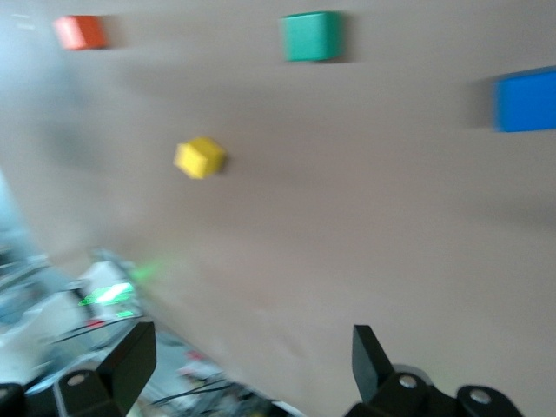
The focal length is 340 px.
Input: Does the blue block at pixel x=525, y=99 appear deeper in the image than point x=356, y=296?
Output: No.
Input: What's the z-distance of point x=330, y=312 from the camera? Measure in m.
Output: Roughly 0.623 metres from the viewpoint.
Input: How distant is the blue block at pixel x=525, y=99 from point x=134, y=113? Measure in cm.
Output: Around 65.5 centimetres, point to point.
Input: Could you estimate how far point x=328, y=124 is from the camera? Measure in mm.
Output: Maybe 462 millimetres.
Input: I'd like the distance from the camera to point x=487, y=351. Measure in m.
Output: 0.480 metres.
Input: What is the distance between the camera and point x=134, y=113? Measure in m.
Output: Point x=134, y=113 sits about 0.685 metres away.
